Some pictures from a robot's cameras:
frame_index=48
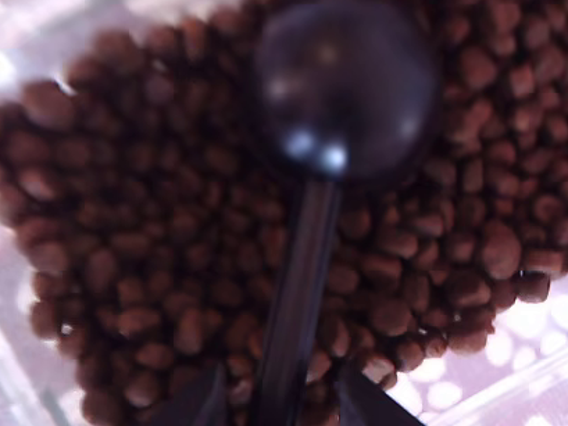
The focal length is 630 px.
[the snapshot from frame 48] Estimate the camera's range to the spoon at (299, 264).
Around 5.0 in.
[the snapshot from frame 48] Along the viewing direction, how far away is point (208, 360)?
Estimated at 5.6 in.
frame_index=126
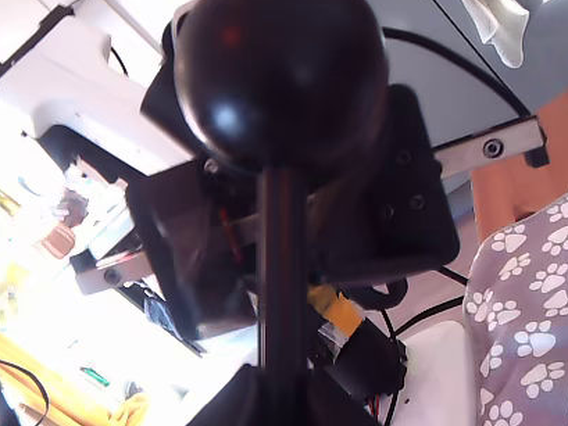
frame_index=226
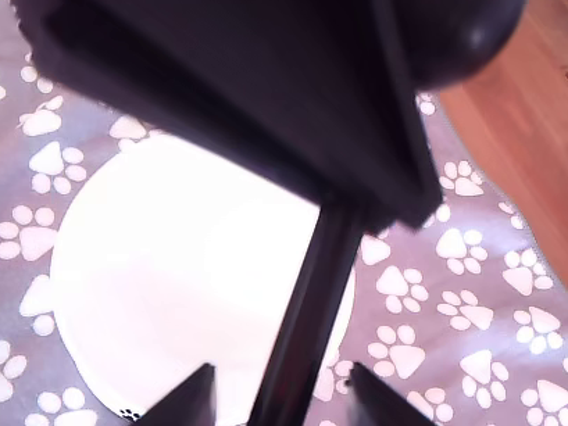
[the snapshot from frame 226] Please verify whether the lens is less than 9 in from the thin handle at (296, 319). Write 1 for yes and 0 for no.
1
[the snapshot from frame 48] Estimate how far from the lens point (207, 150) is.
It's 5.8 in away.
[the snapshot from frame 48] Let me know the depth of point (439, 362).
7.6 in, roughly.
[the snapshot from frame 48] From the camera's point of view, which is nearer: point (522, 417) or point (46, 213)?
Pretty sure it's point (46, 213).
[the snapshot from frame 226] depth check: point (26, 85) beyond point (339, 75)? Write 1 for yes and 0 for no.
1
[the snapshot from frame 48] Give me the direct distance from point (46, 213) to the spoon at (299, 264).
Looks like 2.3 in.
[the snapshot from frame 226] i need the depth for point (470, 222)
15.8 in, roughly.
